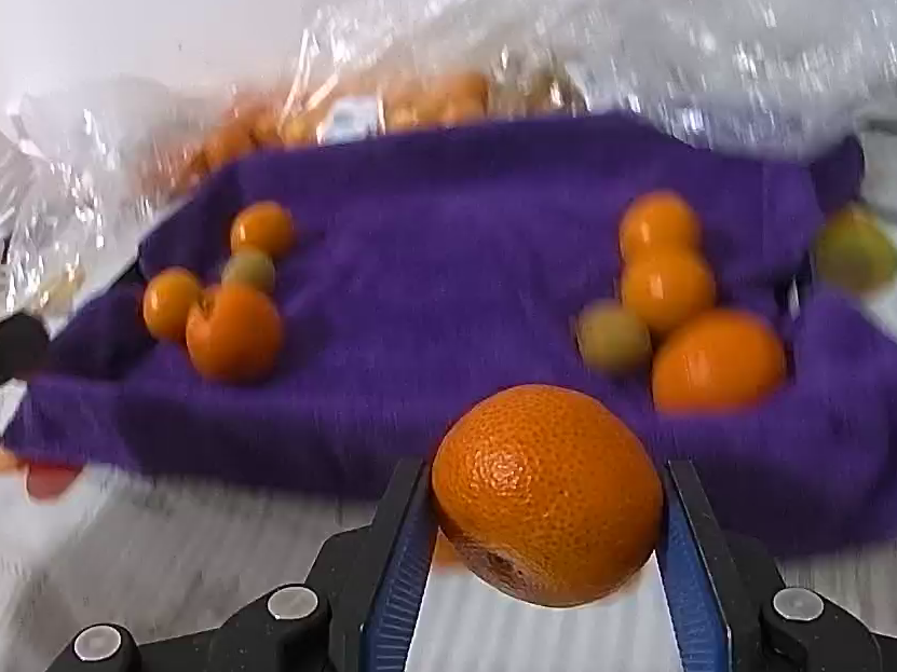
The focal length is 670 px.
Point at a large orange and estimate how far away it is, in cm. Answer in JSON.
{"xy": [546, 491], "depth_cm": 10.1}
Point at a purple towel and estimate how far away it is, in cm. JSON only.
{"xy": [445, 262], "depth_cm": 30.3}
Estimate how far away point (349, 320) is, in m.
0.280
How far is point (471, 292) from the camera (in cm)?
28.0
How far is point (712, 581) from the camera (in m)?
0.082
